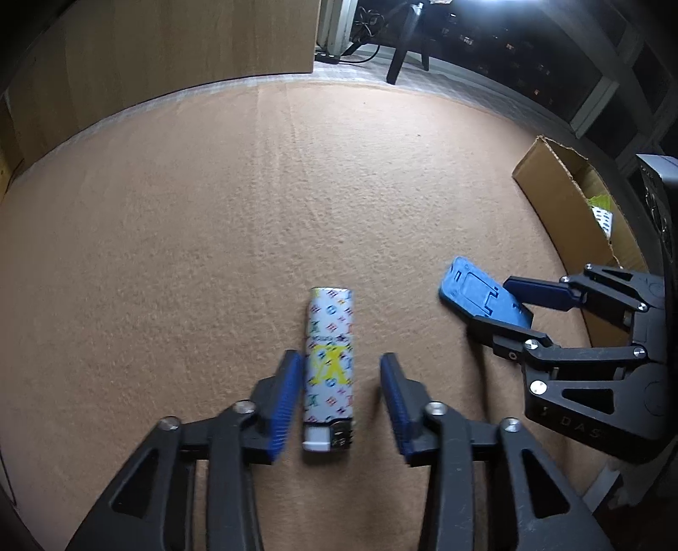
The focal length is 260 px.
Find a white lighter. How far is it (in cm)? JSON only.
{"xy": [328, 399], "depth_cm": 10.7}
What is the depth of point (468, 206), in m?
0.190
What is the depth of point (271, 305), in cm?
13.4
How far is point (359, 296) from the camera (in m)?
0.143
